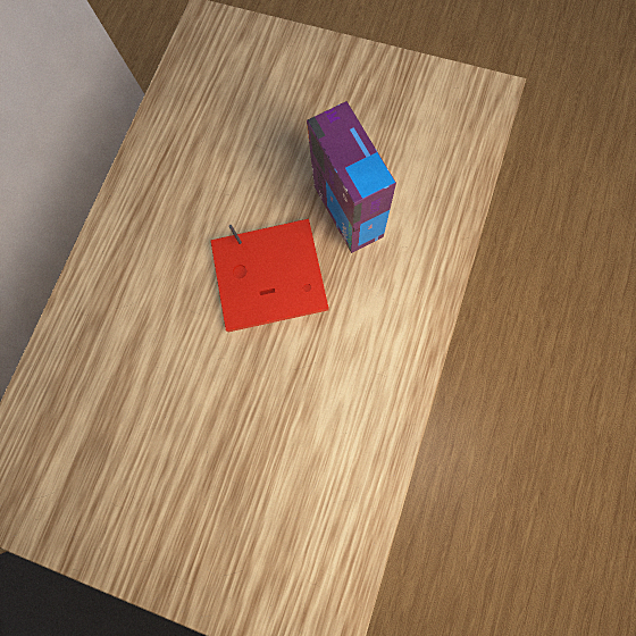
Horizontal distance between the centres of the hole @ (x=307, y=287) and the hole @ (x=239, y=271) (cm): 9.1
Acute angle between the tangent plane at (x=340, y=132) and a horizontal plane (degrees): 0
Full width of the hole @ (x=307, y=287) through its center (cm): 1.1
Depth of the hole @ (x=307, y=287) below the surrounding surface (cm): 0.3
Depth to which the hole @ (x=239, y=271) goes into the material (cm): 0.5
